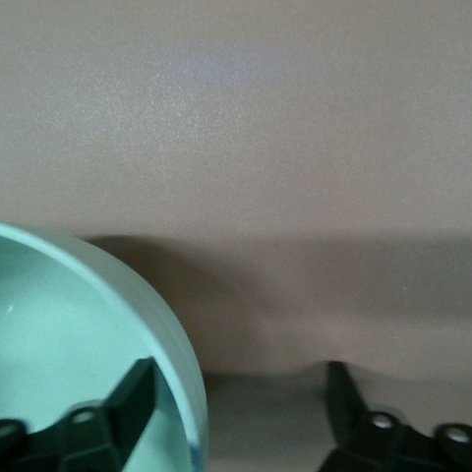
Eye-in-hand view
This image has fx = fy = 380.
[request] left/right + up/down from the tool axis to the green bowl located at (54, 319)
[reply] 7.8 cm to the left and 2.6 cm up
